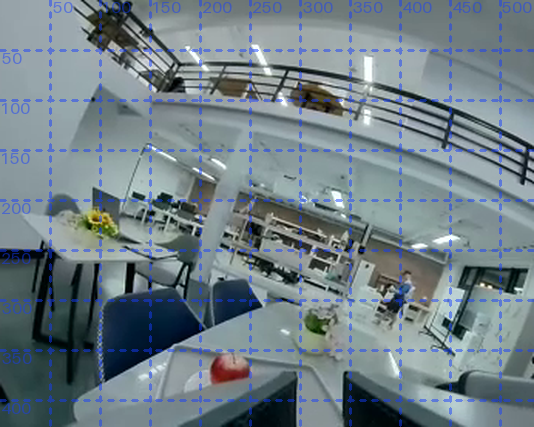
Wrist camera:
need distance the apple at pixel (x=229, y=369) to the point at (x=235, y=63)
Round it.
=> About 4.8 meters apart.
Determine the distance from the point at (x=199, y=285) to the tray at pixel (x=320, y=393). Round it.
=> Around 3.1 meters, point to point.
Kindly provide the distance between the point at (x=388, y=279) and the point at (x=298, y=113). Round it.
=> It's about 5.0 meters.
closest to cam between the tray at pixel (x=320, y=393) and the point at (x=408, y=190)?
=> The tray at pixel (x=320, y=393) is the nearer one.
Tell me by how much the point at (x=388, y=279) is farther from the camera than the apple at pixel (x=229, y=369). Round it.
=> Close to 5.3 meters.
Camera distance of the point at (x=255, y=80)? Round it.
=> Depth: 4.0 meters.
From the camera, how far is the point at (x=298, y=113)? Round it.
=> 3.1 meters.
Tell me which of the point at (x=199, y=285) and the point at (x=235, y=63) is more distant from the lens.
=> Probably the point at (x=235, y=63).
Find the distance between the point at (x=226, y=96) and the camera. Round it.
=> It's roughly 3.7 meters from the lens.
